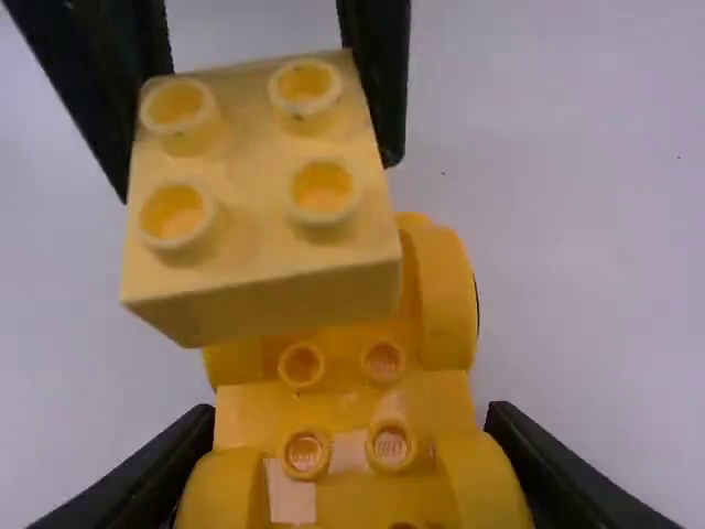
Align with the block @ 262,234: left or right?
left
